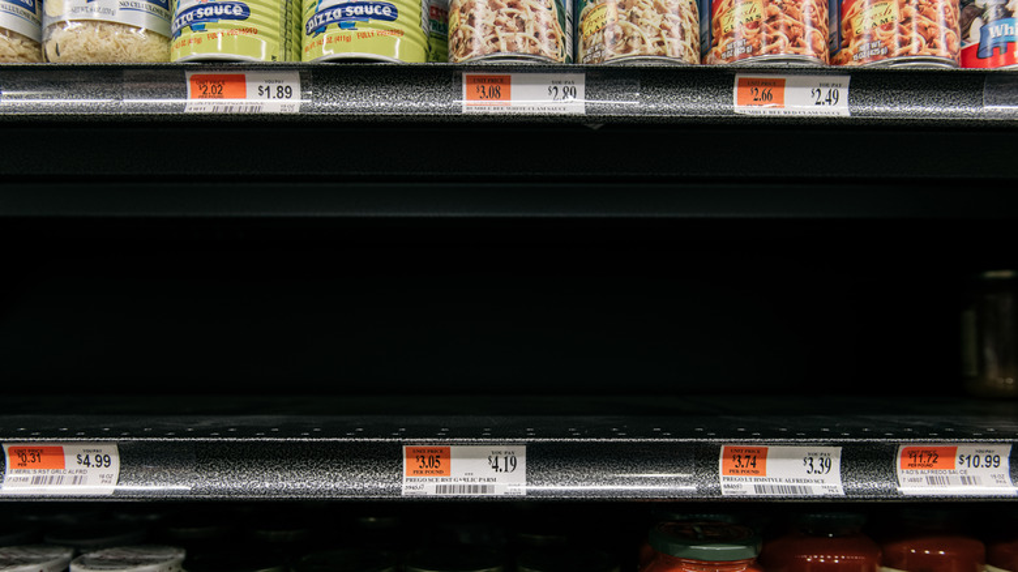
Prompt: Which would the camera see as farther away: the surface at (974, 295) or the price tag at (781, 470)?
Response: The surface at (974, 295).

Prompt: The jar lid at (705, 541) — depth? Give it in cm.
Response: 49.2 centimetres.

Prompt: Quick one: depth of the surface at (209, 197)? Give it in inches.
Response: 25.8 inches.

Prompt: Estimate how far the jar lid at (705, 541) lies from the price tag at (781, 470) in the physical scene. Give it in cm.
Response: 6.5 centimetres.

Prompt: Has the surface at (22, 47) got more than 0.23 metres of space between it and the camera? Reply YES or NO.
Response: YES.

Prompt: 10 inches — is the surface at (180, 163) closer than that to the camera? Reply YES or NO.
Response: NO.

